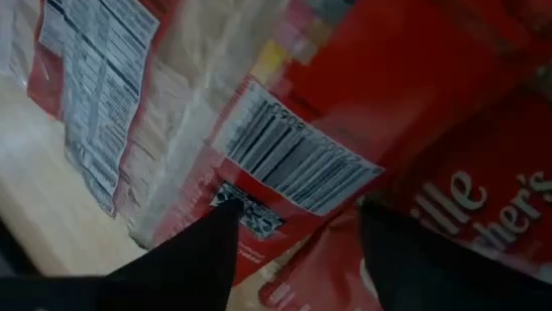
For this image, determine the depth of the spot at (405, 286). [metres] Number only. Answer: 0.077
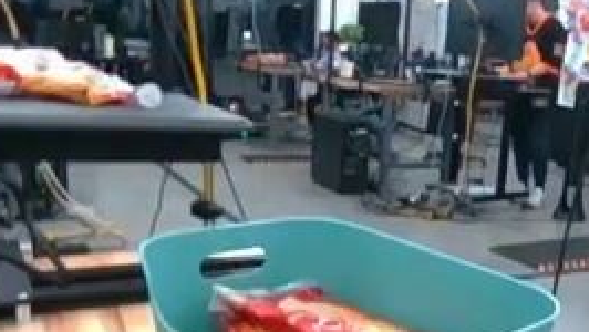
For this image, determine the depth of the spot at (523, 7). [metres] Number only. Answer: 4.636
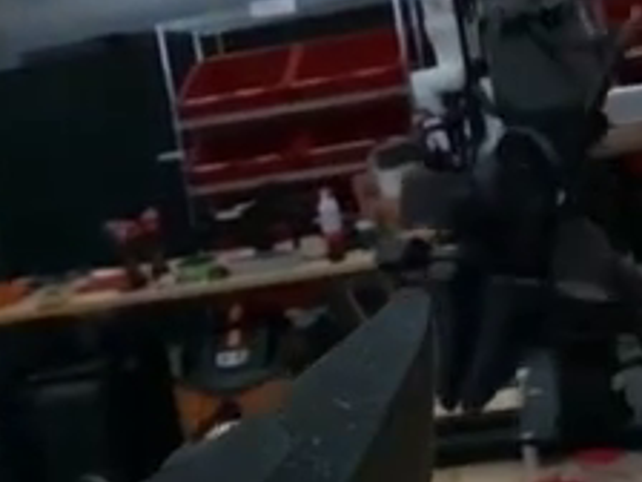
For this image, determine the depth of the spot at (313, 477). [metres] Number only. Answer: 0.066
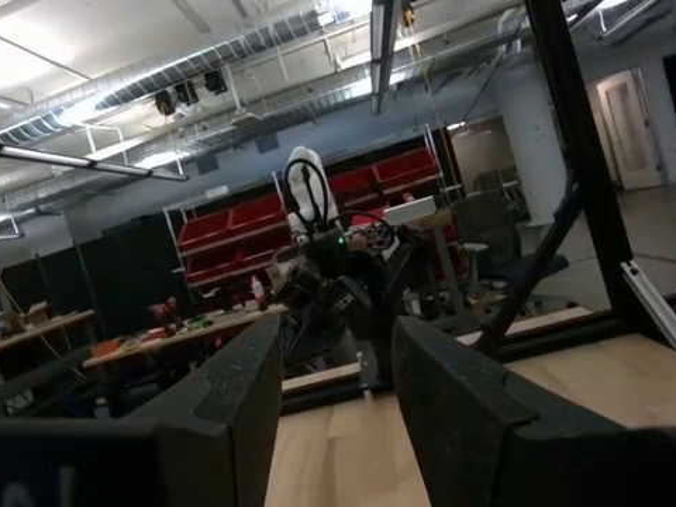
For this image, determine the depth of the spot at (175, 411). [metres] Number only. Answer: 0.060
